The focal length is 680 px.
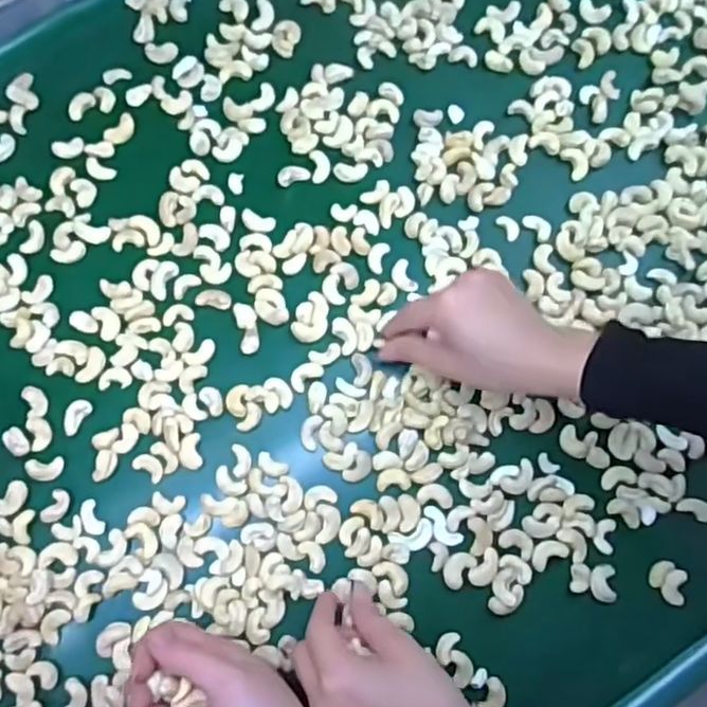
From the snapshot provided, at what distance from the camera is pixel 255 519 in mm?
456

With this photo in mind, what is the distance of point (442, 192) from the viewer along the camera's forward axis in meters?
0.520

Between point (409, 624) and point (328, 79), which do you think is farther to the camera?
point (328, 79)

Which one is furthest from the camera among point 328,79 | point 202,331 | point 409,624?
point 328,79

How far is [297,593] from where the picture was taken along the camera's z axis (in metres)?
0.441

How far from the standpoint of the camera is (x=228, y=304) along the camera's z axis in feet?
1.616

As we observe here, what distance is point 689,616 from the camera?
45.1cm

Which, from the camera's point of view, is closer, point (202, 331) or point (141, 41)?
point (202, 331)

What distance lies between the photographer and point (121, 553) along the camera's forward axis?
447mm

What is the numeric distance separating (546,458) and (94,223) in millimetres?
372

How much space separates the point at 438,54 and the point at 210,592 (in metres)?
0.441

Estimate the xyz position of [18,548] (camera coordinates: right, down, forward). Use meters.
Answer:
(-0.225, 0.131, 0.444)

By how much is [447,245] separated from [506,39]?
0.598ft

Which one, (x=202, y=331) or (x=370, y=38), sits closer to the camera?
(x=202, y=331)

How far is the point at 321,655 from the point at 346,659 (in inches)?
0.64

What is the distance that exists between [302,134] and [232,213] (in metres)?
0.083

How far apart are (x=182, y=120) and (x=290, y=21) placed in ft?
0.393

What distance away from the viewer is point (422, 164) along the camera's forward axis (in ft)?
1.724

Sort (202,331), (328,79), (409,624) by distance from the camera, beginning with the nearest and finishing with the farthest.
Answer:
(409,624) < (202,331) < (328,79)

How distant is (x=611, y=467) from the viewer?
0.473m

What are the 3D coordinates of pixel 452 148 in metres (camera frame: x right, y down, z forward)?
(0.075, -0.155, 0.525)

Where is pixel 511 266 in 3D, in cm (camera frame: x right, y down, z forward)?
(11.8, -6.5, 51.2)

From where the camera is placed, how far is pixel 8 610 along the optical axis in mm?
435
